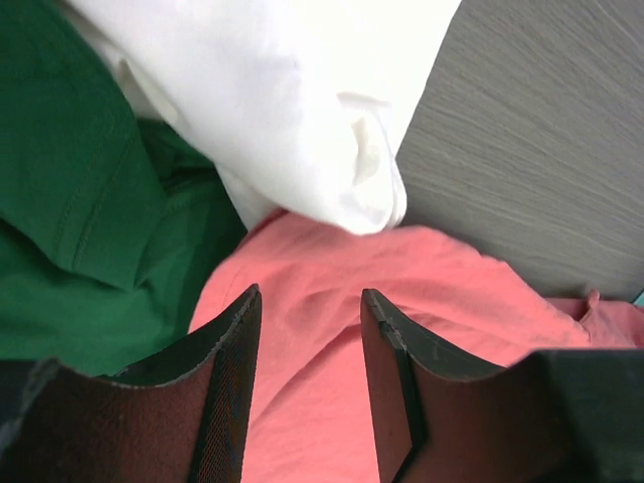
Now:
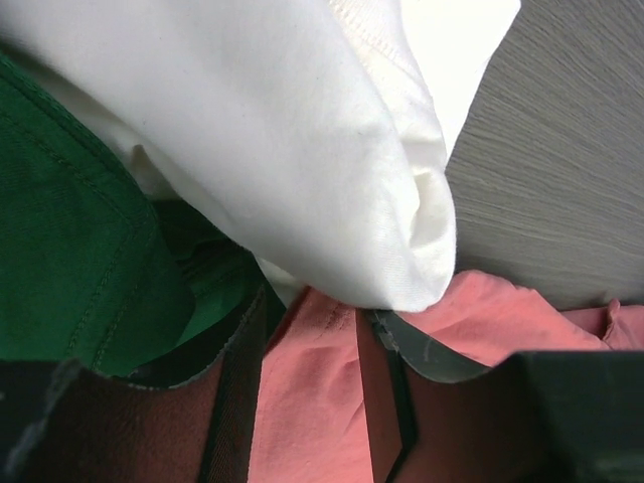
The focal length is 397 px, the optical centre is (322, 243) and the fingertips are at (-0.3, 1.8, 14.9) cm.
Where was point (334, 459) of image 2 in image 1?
[303, 412]
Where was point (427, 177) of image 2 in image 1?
[362, 123]
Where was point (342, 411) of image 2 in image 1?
[300, 337]
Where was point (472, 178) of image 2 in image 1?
[436, 151]
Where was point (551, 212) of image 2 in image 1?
[520, 194]
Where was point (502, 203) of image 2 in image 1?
[468, 179]
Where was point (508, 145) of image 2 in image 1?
[471, 124]
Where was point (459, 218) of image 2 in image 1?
[425, 188]
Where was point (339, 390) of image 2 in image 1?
[298, 319]
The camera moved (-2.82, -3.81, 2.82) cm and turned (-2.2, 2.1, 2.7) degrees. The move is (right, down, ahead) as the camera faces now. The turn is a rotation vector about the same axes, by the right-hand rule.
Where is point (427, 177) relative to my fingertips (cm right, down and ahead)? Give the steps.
In image 1: (362, 123)
Lens distortion: small
Corrected for the turn = (362, 123) rotated by (2.2, -2.1, -2.7) degrees = (342, 105)
Parallax in x = 342 - 427 = -85 px
Pixels from centre = 342 - 322 = 20 px
Depth = (focal length * move right - pixels from centre * move ahead) / parallax = (397 * (-2.82) - 20 * 2.82) / (-85) = (-1119.54 - 56.4) / (-85) = -1175.94 / (-85) = 13.8 cm
Right of the camera = (x - centre x) * depth / focal length = (427 - 322) * 13.8 / 397 = 3.6 cm
Down from the camera = (y - centre y) * depth / focal length = (177 - 243) * 13.8 / 397 = -2.3 cm
Offset = (right, down, depth) - fingertips = (3.6, -2.3, 13.8) - (-0.3, 1.8, 14.9) = (3.9, -4.1, -1.1) cm
Between the fingers? no
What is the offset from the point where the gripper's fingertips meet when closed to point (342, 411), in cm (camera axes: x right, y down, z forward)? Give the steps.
In image 1: (300, 337)
Lens distortion: small
Corrected for the turn = (300, 337) rotated by (2.2, -2.1, -2.7) degrees = (290, 323)
Parallax in y = 323 - 411 = -88 px
Pixels from centre = 323 - 243 = 80 px
Depth = (focal length * move down - pixels from centre * move ahead) / parallax = (397 * (-3.81) - 80 * 2.82) / (-88) = (-1512.57 - 225.6) / (-88) = -1738.17 / (-88) = 19.8 cm
Right of the camera = (x - centre x) * depth / focal length = (342 - 322) * 19.8 / 397 = 1.0 cm
Down from the camera = (y - centre y) * depth / focal length = (411 - 243) * 19.8 / 397 = 8.4 cm
Offset = (right, down, depth) - fingertips = (1.0, 8.4, 19.8) - (-0.3, 1.8, 14.9) = (1.3, 6.6, 4.9) cm
Between the fingers? no
